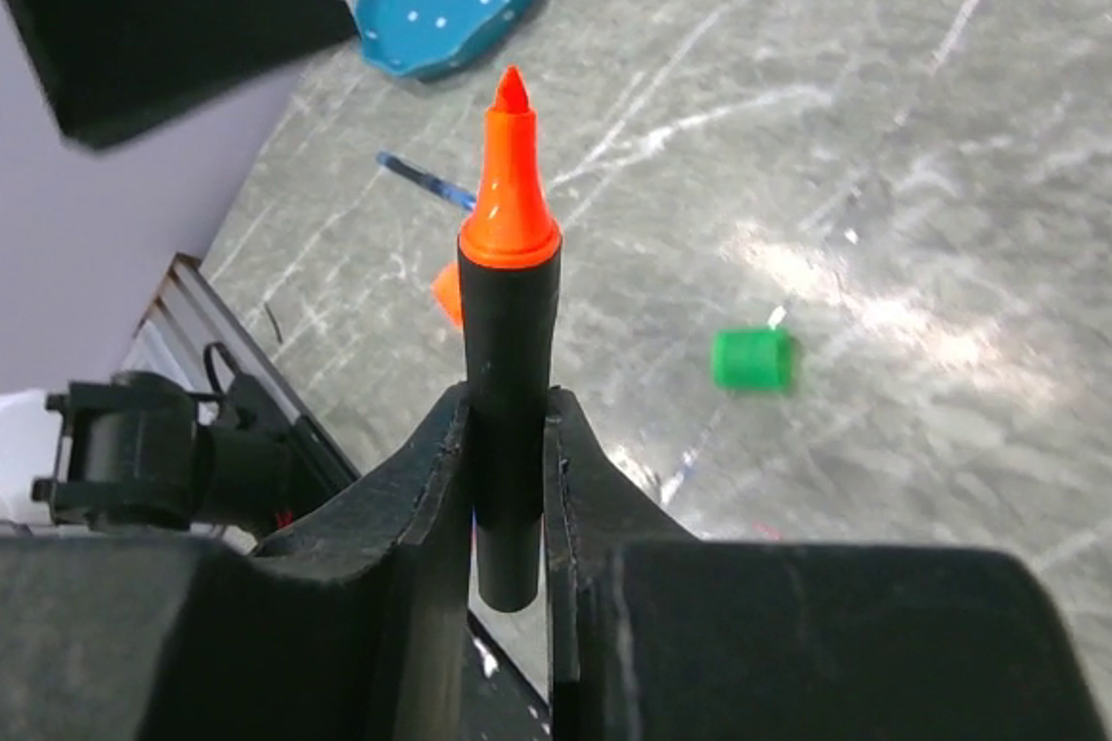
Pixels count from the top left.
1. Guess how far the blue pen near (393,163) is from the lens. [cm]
53.5 centimetres
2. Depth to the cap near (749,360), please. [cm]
32.0 centimetres
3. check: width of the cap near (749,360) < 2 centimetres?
No
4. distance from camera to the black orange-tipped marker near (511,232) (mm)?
115 millimetres
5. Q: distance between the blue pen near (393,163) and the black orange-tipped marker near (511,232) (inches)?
17.4 inches
